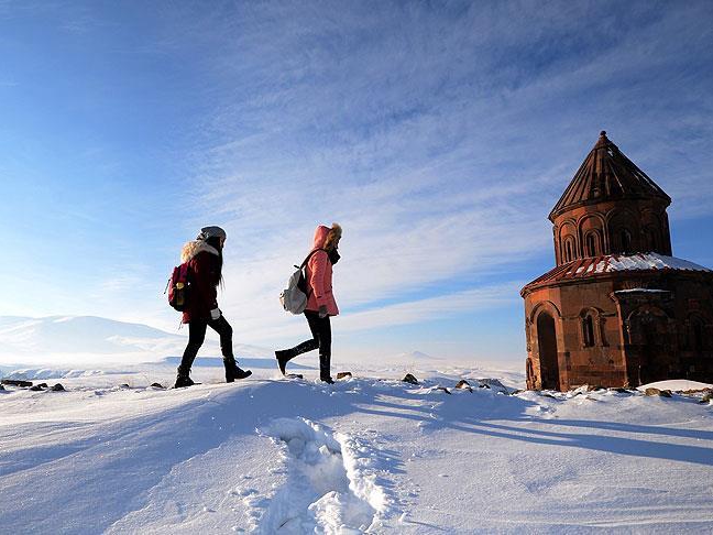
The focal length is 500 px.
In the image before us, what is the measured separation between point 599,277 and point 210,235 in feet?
43.7

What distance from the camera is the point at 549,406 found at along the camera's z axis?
598 cm

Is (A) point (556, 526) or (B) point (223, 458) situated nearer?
(A) point (556, 526)

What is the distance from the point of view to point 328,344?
6.41 meters

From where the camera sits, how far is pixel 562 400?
6.32m

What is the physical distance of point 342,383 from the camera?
19.9 ft

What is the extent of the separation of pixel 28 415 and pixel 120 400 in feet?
3.22

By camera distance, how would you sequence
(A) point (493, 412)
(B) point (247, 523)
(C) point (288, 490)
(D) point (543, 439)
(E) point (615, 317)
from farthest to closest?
(E) point (615, 317) > (A) point (493, 412) > (D) point (543, 439) > (C) point (288, 490) > (B) point (247, 523)

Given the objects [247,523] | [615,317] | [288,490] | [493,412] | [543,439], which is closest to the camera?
[247,523]

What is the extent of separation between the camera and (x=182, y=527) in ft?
9.07

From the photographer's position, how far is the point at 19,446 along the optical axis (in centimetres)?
345

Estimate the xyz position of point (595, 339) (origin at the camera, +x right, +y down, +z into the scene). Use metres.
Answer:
(7.23, 2.21, 15.90)

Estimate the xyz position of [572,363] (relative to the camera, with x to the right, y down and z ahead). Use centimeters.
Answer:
(667, 301, 1617)

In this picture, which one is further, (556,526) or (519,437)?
(519,437)

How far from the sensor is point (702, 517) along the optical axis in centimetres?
317

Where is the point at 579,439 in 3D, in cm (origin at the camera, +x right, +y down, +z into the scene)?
(196, 153, 461)

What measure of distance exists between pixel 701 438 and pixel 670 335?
12290 mm

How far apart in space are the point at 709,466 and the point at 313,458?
3.00 m

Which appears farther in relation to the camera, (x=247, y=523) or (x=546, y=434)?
(x=546, y=434)

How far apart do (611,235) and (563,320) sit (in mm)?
3741

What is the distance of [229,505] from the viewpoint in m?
3.06

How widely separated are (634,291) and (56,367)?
180ft

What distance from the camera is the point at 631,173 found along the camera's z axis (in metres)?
18.4
